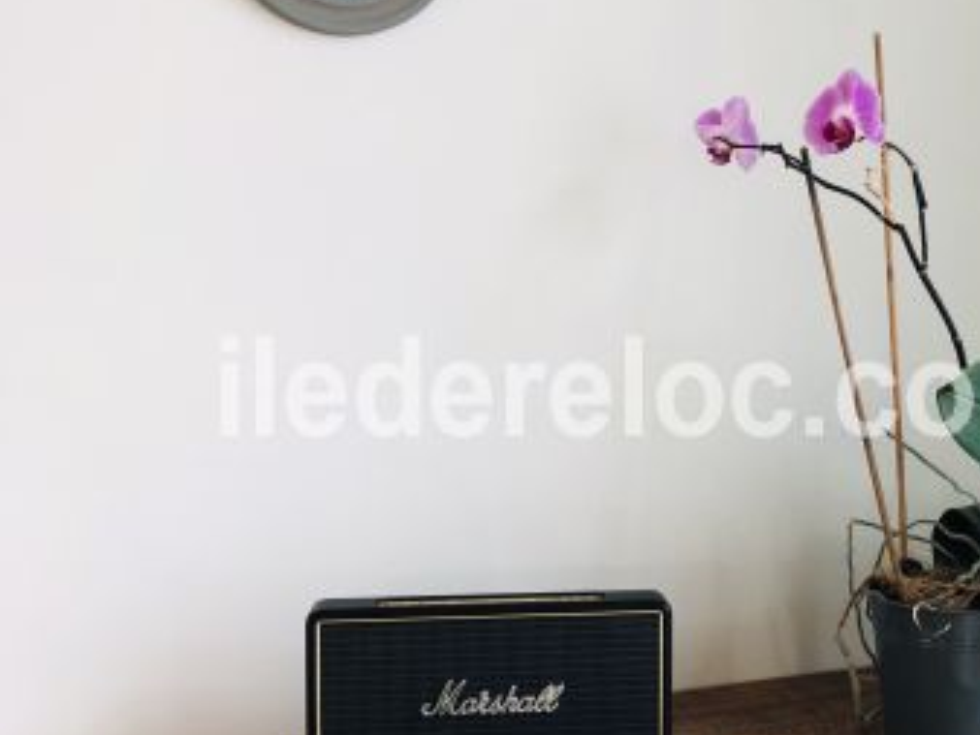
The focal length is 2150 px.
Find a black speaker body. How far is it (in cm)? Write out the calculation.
Position in the image: (490, 698)
Edge pixels: (309, 704), (670, 689)
Size in pixels = sqrt((670 - 309)**2 + (704 - 689)**2) = 361 px
Real size ~ 24.3 cm
Distance from the camera = focal length * real size / size in pixels = 2150 * 24.3 / 361 = 144.7 cm
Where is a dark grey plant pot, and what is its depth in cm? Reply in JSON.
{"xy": [949, 681], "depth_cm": 149.8}
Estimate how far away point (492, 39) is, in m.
1.587
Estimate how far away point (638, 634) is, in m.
1.459
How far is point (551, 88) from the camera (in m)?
1.608
